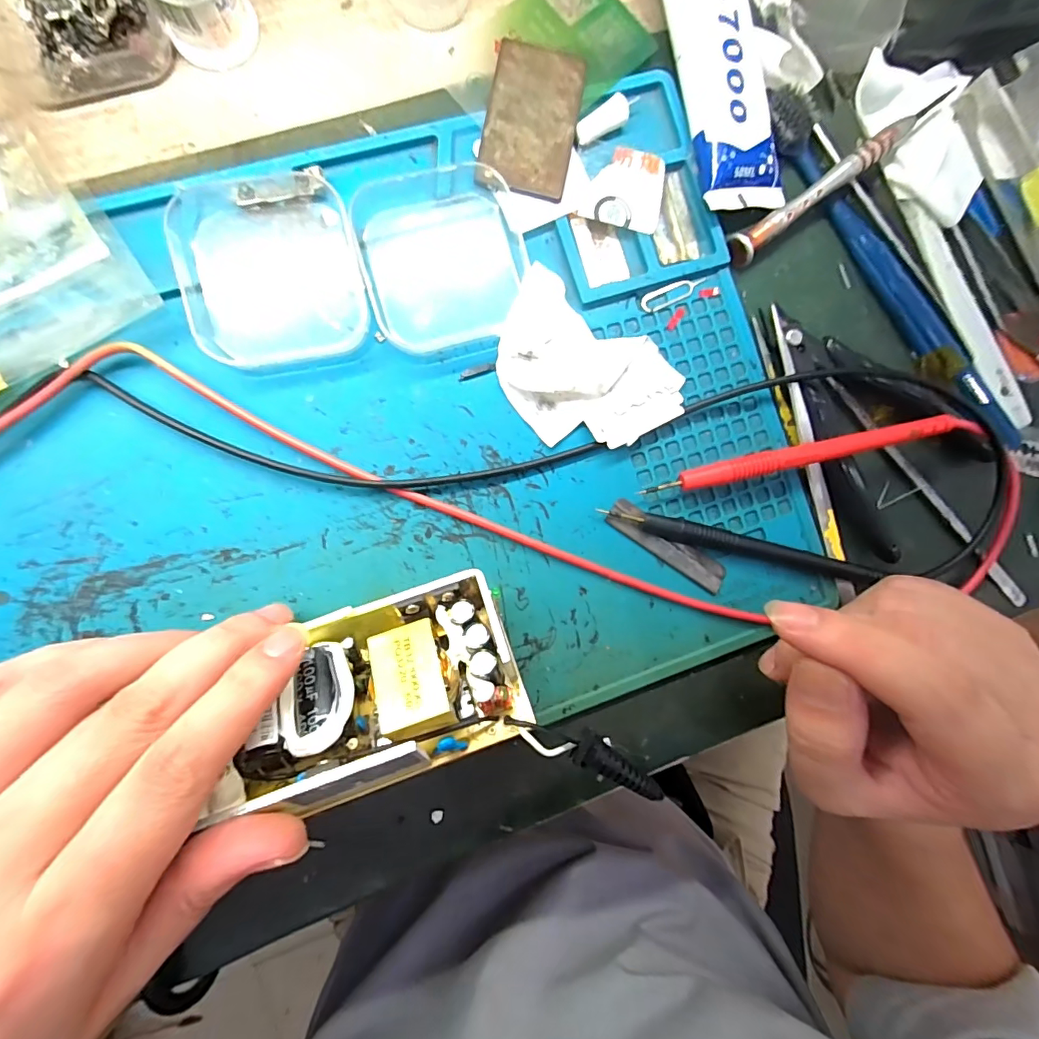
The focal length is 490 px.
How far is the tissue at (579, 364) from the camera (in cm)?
20.4
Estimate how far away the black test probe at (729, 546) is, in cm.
20.8
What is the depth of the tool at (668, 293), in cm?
21.2
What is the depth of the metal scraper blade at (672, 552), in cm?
20.8
